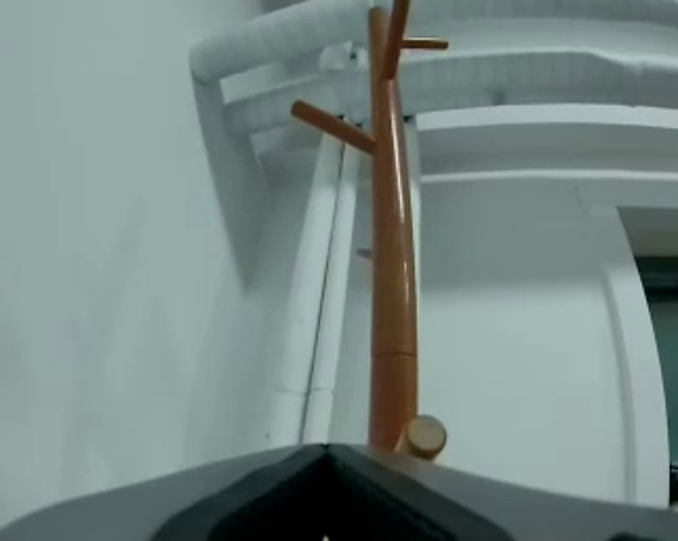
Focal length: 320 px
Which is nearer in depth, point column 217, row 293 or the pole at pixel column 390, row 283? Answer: The pole at pixel column 390, row 283
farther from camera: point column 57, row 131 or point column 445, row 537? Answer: Point column 57, row 131
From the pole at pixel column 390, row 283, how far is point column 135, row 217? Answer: 566 millimetres
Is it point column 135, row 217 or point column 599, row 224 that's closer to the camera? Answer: Point column 135, row 217
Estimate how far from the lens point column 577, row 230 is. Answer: 749 millimetres
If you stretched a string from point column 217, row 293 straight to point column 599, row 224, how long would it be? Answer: 1042 millimetres
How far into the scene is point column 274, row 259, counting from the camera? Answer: 938 millimetres
